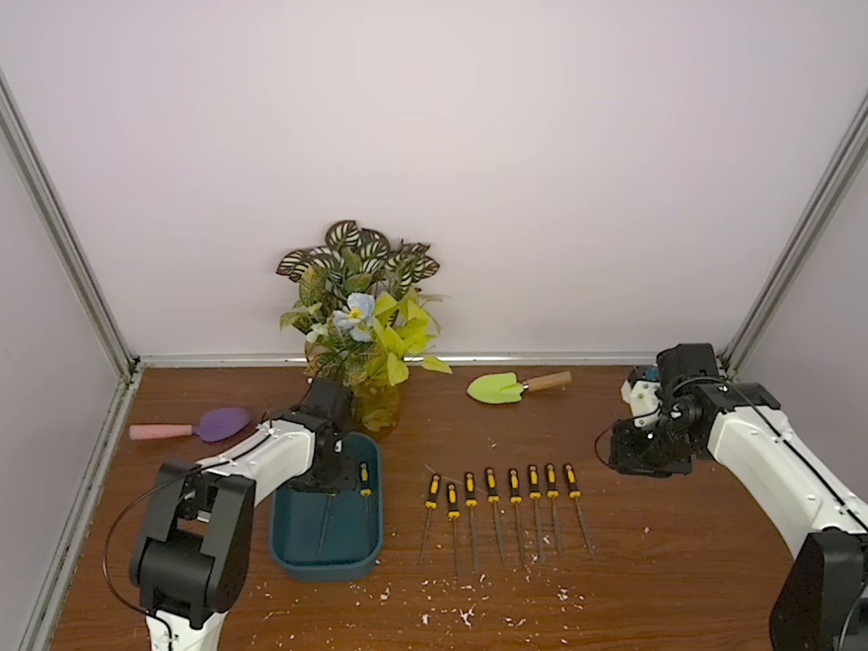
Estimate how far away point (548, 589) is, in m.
0.941
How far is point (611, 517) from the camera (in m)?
1.024
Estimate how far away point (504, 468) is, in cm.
106.7
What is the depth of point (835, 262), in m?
0.997
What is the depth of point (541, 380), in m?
1.182
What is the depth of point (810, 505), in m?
0.524
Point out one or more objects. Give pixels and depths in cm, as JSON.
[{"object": "yellow black needle file", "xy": [436, 480], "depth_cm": 105.1}, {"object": "green trowel wooden handle", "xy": [503, 387], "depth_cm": 119.0}]
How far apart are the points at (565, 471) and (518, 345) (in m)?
0.329
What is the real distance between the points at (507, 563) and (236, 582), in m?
0.492
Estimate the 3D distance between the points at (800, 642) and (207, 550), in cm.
49.6
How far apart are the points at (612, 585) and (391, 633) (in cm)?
33.7
